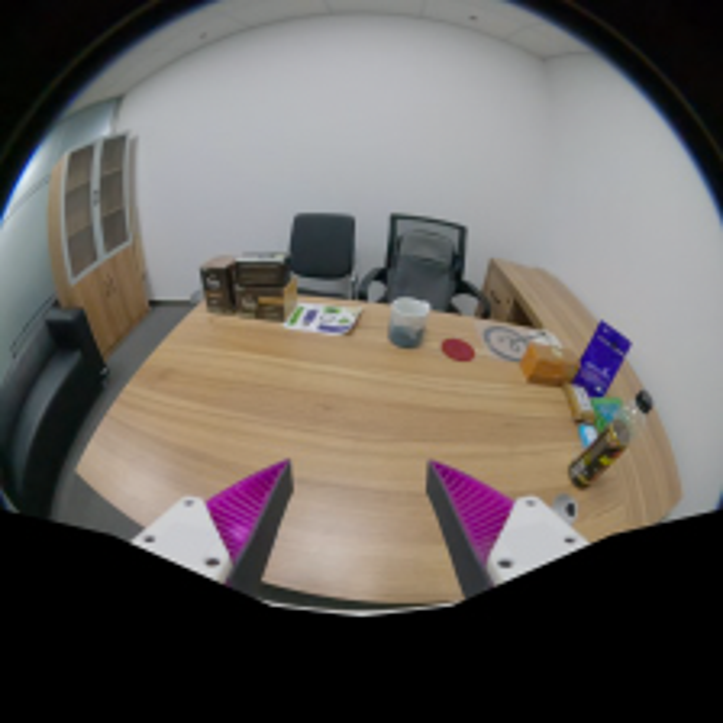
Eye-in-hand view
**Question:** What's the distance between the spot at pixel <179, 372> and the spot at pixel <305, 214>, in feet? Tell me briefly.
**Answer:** Close to 4.2 ft.

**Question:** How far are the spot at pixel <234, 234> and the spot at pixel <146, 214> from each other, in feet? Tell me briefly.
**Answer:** Roughly 3.3 ft in a straight line.

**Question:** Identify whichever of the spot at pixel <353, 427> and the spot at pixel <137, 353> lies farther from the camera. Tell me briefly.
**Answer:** The spot at pixel <137, 353>, I'd say.

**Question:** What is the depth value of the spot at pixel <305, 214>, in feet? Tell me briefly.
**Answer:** It's 4.9 ft away.

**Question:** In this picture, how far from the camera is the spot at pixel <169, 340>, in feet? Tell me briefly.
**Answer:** Maybe 2.1 ft.

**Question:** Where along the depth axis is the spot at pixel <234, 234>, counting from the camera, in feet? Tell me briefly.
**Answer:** It's 5.9 ft away.

